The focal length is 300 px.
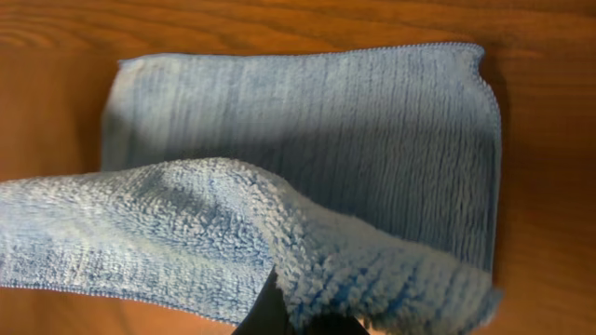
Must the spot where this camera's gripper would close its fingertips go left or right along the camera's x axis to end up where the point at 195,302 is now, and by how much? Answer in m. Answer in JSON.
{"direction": "left", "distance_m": 0.059}

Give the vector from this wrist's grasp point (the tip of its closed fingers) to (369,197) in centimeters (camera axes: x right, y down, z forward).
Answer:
(4.3, -1.7, 8.0)

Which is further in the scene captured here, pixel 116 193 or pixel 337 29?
pixel 337 29

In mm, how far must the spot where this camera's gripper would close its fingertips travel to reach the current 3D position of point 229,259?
77

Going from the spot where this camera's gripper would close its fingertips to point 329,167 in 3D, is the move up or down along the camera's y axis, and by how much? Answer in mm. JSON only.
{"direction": "up", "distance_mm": 34}

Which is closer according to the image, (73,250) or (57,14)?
(73,250)

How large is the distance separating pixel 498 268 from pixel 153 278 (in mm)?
190

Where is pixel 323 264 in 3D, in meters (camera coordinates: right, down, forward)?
(0.007, 0.026, 0.078)

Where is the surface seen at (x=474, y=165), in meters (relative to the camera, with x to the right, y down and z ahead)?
(0.093, -0.001, 0.155)

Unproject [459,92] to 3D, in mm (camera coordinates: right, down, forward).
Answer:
(88, -39, 161)

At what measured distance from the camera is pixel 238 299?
168mm

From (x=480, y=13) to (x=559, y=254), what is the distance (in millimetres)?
127

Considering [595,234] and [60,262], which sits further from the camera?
[60,262]

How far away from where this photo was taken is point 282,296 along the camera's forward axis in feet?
0.220

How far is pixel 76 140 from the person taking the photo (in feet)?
0.985

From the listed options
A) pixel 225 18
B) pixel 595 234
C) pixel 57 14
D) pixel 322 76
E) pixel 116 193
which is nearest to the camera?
pixel 595 234

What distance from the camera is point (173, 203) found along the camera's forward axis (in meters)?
0.166

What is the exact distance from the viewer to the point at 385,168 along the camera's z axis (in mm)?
173

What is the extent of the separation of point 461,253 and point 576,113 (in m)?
0.085

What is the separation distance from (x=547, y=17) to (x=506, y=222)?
10.4 cm

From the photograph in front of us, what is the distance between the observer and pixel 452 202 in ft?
0.516

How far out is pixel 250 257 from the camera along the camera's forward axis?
0.156 metres

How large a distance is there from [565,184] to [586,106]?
0.123 feet

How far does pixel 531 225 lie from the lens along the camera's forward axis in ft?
0.469

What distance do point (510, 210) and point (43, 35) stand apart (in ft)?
1.574

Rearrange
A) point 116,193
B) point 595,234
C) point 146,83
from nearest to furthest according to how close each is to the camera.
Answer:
1. point 595,234
2. point 116,193
3. point 146,83

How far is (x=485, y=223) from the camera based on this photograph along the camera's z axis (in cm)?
15.0
